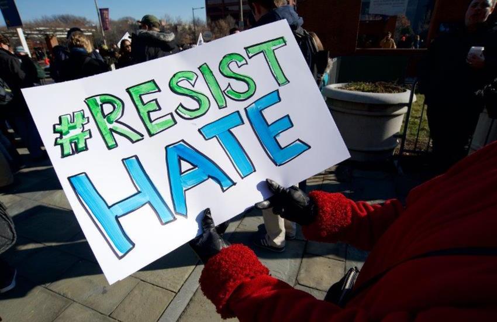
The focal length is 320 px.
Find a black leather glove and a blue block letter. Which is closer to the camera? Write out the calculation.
Black leather glove: at (289, 204), depth ≈ 78.6 cm
Blue block letter: at (121, 207), depth ≈ 66.8 cm
Depths: 66.8 < 78.6
Closer: blue block letter
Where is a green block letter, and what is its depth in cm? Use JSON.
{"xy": [111, 119], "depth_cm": 70.3}
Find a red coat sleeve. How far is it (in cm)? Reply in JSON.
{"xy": [350, 220], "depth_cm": 78.6}
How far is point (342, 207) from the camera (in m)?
0.792
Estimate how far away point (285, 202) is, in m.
0.790
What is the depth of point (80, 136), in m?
0.676
